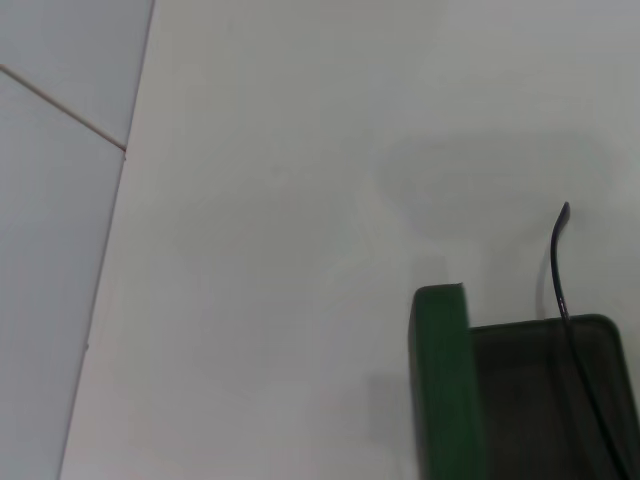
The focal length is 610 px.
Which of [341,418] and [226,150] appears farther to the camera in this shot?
[226,150]

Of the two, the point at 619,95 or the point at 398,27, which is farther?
the point at 398,27

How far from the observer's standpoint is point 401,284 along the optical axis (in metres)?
0.296

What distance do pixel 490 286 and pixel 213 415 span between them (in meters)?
0.156

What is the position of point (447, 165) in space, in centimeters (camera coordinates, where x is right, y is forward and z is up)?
(6.8, 30.7, 3.9)

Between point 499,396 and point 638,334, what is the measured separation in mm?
59

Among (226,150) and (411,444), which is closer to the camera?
(411,444)

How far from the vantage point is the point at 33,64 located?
368mm

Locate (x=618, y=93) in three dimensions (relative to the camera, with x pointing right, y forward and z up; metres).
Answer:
(0.138, 0.279, 0.068)

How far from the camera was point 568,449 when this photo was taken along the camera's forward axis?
0.747 ft

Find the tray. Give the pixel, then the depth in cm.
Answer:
[529,400], 23.9 cm

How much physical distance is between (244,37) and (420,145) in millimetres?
168

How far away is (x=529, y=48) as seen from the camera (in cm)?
31.0

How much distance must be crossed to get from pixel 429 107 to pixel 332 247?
91 millimetres

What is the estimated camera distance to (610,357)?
9.12 inches

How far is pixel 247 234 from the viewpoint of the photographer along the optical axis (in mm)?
354

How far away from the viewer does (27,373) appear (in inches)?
13.63

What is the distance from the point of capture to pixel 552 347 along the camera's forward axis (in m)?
0.242
